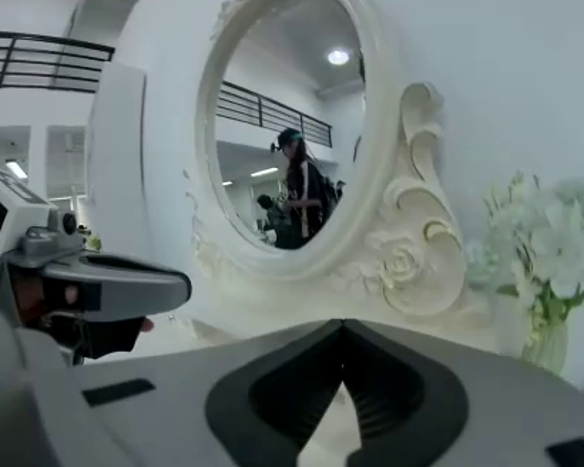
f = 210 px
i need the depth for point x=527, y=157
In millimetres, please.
151 mm
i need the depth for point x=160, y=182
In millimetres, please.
797 mm
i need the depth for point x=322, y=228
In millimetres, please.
326 mm
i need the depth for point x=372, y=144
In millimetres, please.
244 mm
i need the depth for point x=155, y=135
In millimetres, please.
807 mm
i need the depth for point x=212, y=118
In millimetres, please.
499 mm
